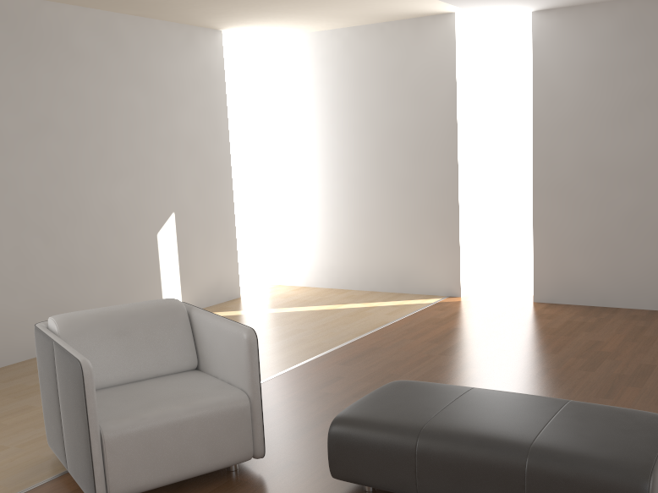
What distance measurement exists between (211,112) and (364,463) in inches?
192

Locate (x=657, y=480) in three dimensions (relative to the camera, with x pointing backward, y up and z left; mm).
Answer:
(-2475, -797, -1118)

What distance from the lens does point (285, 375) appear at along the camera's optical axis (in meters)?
4.85

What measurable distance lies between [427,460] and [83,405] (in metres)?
1.35

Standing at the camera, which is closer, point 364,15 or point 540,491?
point 540,491

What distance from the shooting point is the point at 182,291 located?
22.7 ft

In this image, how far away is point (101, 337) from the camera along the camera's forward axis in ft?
11.7

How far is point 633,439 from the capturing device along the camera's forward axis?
8.67 ft

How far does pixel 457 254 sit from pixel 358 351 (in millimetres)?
2075

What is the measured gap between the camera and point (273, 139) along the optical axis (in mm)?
7994

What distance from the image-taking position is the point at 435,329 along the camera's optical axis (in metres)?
5.85

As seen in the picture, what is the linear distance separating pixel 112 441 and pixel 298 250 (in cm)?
509

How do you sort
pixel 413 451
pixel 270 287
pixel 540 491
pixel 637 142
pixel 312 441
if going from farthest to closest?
pixel 270 287
pixel 637 142
pixel 312 441
pixel 413 451
pixel 540 491

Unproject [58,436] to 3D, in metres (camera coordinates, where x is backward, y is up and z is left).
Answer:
(-3.42, -0.86, 1.22)

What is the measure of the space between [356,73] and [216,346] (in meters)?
4.42

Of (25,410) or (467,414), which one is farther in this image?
(25,410)

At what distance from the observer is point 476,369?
475 cm

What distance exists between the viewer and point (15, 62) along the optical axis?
548cm

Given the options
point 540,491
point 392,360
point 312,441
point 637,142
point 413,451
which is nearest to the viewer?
point 540,491

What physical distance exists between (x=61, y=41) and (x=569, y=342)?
4.36 m

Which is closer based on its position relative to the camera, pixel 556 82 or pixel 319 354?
pixel 319 354

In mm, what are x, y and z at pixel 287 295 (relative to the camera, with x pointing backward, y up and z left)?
(-7575, -496, 411)

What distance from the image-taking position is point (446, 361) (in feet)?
16.3
